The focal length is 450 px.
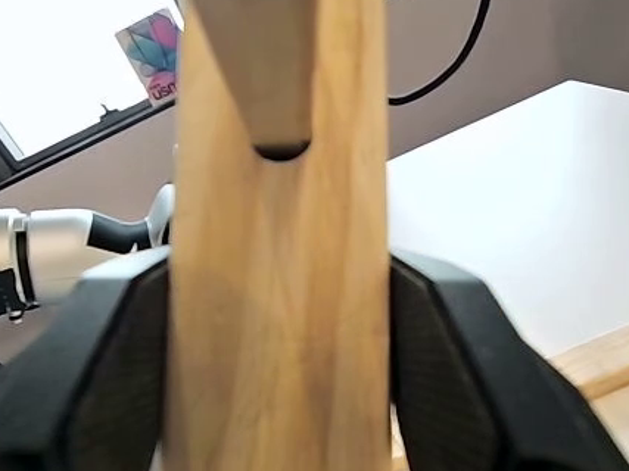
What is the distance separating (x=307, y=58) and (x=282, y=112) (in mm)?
11

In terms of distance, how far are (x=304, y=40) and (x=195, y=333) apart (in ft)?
0.172

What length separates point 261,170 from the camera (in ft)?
0.277

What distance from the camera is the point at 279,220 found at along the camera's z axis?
0.083m

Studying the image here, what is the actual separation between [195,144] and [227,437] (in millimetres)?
55

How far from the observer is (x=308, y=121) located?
0.258 feet

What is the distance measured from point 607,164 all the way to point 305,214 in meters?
0.640

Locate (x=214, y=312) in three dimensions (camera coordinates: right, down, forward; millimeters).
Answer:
(-19, 14, 81)

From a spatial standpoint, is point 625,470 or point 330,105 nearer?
point 625,470

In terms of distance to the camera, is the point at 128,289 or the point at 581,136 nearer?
the point at 128,289

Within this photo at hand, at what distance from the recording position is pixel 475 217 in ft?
1.998

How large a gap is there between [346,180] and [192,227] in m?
0.031

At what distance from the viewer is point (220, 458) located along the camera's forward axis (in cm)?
7.8

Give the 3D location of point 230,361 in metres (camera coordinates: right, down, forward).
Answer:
(-0.015, 0.023, 0.079)

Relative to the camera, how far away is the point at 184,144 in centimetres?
8.6

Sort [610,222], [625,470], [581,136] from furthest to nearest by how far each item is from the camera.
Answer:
[581,136]
[610,222]
[625,470]

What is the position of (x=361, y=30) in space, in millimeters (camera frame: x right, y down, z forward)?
(9, -41, 92)

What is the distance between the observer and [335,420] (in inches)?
3.12

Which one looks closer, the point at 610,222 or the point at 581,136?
the point at 610,222

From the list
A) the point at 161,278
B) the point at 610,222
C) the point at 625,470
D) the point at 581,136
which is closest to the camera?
the point at 625,470

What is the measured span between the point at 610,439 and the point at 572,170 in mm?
643

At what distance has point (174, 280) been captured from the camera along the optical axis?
0.082m

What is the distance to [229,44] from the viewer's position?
6.1 cm
